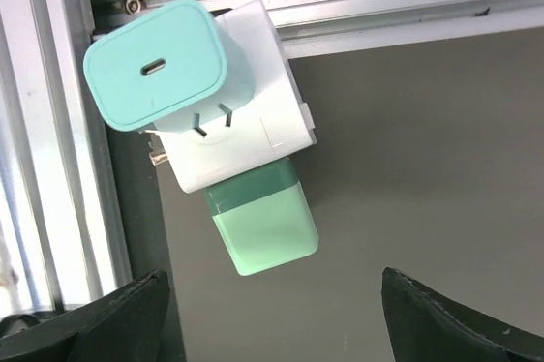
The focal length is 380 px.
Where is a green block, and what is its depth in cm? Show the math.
Location: (260, 214)
Endpoints: (245, 172), (280, 264)
Apparent span = √((280 − 245)² + (264 − 172)²) = 98 px
True span ≈ 4.4 cm
Distance = focal length × true span / apparent span = 380 × 4.4 / 98 = 17.1 cm
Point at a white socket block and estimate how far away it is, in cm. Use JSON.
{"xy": [269, 128], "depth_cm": 14.8}
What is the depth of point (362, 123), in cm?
20.1
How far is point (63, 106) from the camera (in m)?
0.221
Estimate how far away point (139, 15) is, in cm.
21.0
